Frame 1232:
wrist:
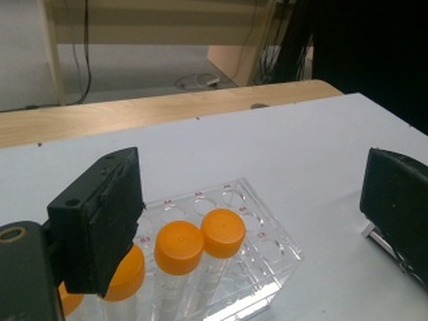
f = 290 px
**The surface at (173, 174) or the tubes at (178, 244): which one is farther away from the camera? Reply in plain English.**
It's the surface at (173, 174).

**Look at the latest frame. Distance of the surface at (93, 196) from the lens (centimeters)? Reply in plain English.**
6.9 cm.

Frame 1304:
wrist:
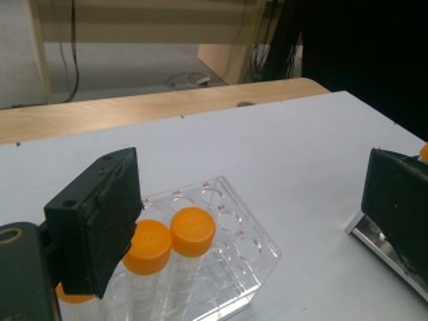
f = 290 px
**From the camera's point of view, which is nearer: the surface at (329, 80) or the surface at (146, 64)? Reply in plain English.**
The surface at (329, 80), it seems.

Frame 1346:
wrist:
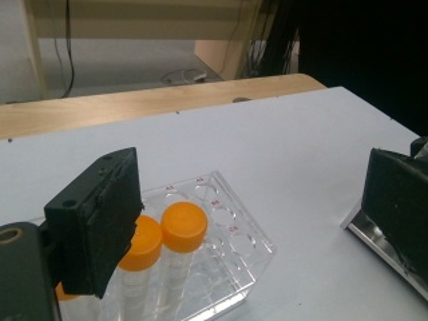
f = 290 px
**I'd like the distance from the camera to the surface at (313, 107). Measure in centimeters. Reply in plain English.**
The surface at (313, 107) sits about 51.5 cm away.

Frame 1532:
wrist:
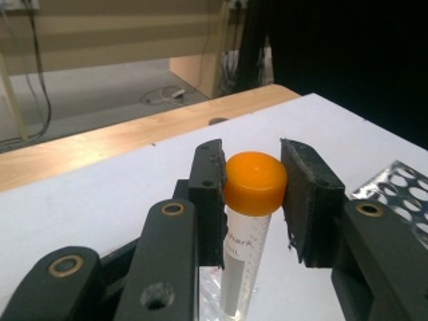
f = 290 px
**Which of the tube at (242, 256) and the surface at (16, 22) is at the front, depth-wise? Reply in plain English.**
The tube at (242, 256), I think.

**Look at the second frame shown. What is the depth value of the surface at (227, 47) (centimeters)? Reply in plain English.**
Roughly 188.4 cm.

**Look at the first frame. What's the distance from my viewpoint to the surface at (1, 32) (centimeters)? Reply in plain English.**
About 213.1 cm.

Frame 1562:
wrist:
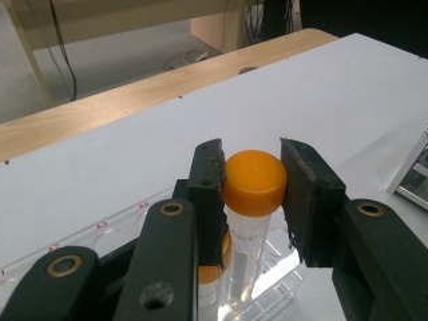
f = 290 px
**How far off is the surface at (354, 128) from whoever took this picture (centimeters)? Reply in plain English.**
Looks like 33.5 cm.

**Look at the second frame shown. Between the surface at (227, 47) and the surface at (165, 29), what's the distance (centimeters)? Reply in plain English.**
Straight line: 49.6 cm.

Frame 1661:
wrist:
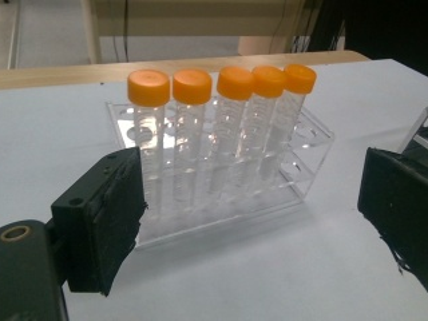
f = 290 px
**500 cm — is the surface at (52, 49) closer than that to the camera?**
yes

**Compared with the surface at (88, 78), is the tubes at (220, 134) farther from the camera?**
no

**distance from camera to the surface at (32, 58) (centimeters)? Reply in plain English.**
The depth is 194.9 cm.

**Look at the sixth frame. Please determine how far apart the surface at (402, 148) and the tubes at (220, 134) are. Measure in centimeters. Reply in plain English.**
Approximately 24.5 cm.

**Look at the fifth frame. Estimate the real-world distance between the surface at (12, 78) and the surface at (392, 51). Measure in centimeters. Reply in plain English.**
Roughly 207.7 cm in a straight line.

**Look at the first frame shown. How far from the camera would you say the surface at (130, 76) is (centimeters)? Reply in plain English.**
I'd say 193.2 cm.

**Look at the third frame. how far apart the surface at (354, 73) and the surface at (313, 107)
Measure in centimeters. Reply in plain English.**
Approximately 87.9 cm.

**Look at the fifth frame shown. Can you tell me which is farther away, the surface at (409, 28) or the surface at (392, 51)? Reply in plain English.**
Farther: the surface at (409, 28)

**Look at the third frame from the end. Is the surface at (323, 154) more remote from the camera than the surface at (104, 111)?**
no

